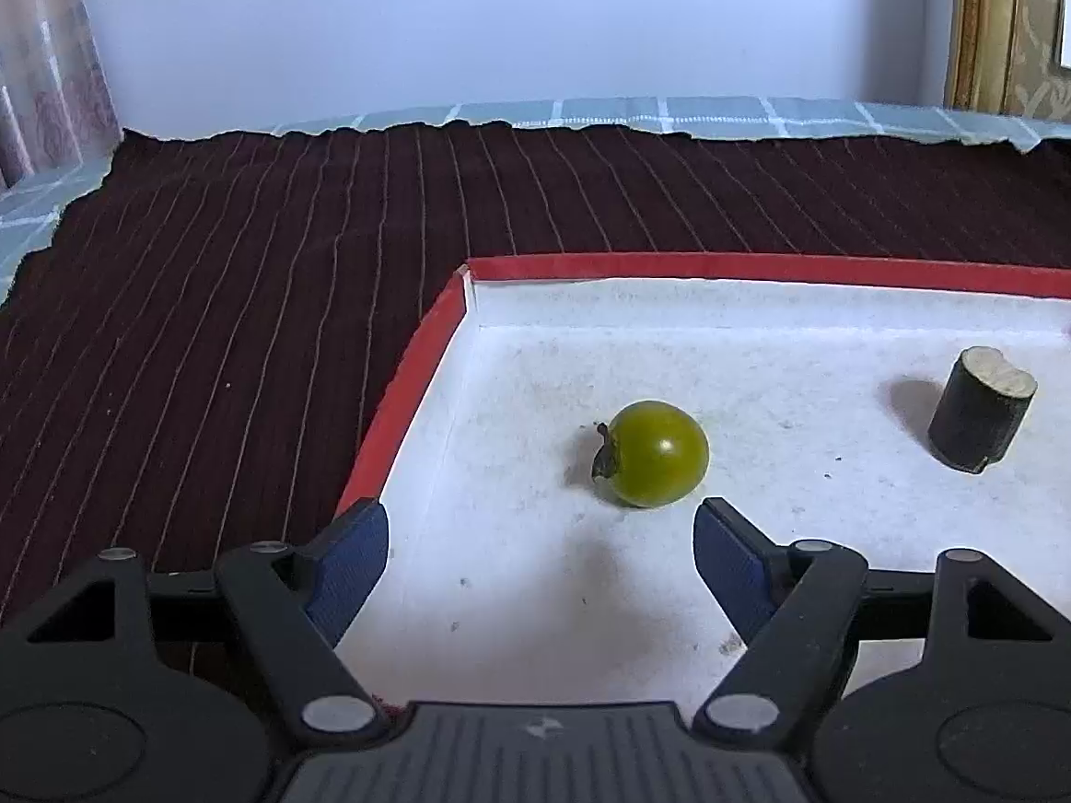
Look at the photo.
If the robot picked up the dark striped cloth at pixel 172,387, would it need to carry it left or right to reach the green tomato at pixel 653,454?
right
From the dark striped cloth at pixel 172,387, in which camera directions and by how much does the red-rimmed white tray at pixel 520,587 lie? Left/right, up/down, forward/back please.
right 16.7 centimeters; down 5.4 centimeters; back 9.0 centimeters
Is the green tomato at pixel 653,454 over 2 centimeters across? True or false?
true
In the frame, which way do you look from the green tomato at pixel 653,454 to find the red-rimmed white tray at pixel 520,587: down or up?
down
